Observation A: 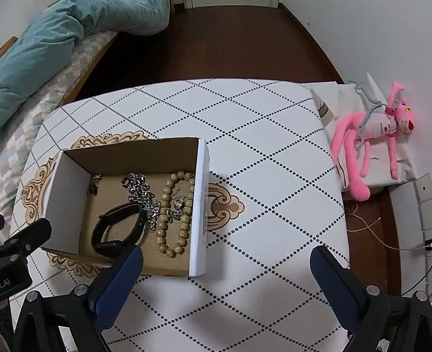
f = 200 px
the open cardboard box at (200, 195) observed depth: 6.3 inches
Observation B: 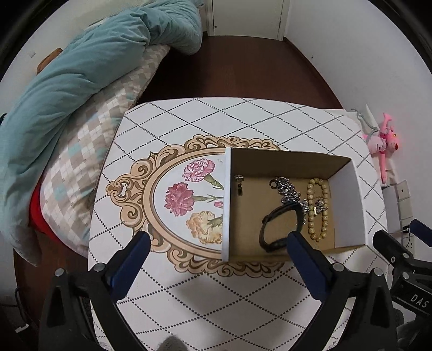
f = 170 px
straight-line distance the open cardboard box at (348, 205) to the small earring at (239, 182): 6.6 inches
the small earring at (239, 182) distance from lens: 9.4 inches
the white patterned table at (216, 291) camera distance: 7.3 inches
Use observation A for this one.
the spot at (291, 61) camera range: 40.6 inches
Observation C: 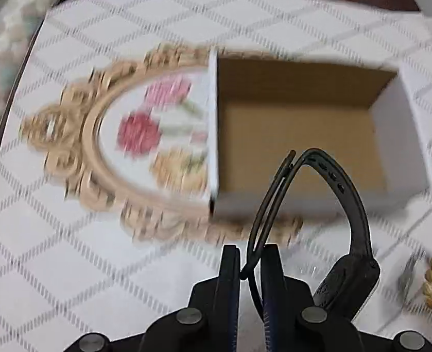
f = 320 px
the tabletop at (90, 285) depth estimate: 9.8 inches
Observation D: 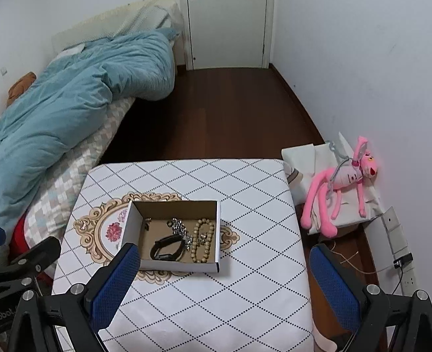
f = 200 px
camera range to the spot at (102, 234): 16.4 inches
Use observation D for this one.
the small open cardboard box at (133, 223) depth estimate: 15.3 inches
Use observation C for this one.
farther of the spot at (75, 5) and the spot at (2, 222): The spot at (75, 5)
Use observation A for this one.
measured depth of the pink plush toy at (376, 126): 19.3 inches
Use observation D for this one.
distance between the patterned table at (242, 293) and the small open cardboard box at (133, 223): 10.0 inches
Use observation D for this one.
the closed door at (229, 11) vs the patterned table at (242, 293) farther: The closed door
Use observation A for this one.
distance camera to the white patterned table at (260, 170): 9.7 inches
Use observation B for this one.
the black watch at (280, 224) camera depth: 8.5 inches
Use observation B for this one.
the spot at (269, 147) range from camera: 10.4 inches
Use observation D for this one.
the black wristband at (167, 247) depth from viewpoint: 15.5 inches
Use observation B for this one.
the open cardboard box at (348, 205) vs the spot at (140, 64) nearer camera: The open cardboard box at (348, 205)
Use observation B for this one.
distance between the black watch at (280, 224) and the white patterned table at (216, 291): 5.0 inches
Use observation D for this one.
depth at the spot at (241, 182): 19.6 inches
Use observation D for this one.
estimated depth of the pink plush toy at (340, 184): 29.0 inches
